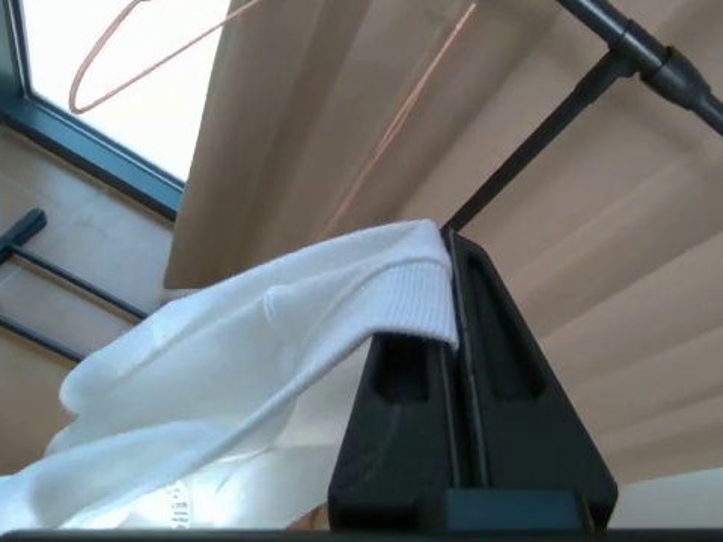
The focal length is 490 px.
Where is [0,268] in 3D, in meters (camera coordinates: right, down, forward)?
(-0.834, -0.005, 1.189)

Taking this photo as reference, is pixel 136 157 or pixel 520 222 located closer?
pixel 520 222

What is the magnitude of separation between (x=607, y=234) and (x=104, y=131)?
1.308 m

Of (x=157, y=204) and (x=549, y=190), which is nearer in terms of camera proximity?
(x=549, y=190)

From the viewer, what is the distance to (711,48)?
52.5cm

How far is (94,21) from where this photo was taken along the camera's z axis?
1128 millimetres

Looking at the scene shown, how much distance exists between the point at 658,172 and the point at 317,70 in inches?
20.25

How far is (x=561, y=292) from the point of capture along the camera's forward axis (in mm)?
886

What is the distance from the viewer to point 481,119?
0.675 metres

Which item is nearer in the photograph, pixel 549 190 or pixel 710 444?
pixel 549 190

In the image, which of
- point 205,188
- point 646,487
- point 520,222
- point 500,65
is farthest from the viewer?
point 646,487

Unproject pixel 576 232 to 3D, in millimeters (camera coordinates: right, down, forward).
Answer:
(352, -63, 764)

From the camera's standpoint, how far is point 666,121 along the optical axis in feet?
1.915

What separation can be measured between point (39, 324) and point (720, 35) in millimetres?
1374

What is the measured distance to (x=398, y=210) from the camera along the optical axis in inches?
34.38

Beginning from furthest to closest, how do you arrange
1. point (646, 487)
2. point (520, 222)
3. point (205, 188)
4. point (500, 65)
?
point (646, 487), point (205, 188), point (520, 222), point (500, 65)

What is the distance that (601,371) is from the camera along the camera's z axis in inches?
40.02

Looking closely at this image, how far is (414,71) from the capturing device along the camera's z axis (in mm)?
664

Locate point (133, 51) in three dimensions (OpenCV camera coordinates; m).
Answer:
(-0.520, -0.503, 1.149)

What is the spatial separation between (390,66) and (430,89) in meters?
0.066

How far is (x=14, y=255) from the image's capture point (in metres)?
1.212

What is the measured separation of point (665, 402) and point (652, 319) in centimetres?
31.2

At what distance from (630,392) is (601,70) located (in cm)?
88.8
